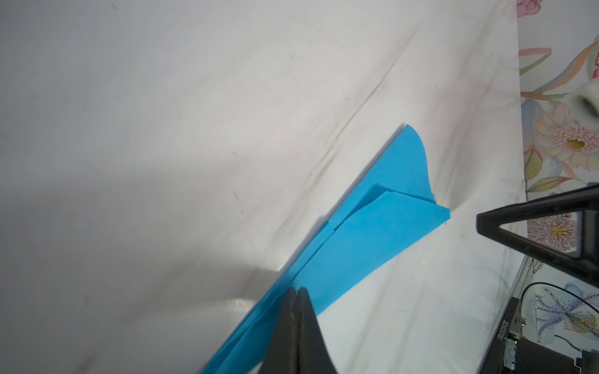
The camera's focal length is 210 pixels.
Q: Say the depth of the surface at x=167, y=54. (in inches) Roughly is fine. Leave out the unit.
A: 3
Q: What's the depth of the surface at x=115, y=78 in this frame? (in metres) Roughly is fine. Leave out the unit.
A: 0.06
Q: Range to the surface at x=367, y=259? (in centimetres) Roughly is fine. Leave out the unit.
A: 13
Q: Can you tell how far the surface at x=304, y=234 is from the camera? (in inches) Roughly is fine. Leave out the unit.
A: 4
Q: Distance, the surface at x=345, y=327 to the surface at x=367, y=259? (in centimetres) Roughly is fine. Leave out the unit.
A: 4
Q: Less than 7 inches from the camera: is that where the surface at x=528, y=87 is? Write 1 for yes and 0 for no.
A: 0
